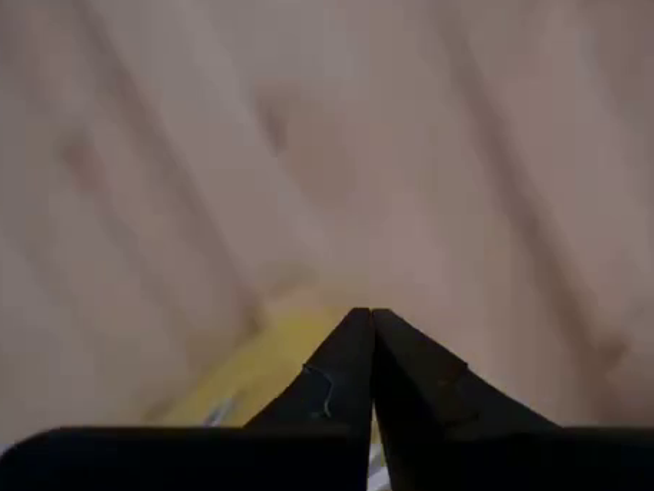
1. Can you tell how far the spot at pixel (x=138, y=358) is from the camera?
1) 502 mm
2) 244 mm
2) 244 mm
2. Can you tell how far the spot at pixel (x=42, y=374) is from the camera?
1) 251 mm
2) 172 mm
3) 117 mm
1) 251 mm
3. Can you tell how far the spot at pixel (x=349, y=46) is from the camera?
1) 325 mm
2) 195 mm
2) 195 mm
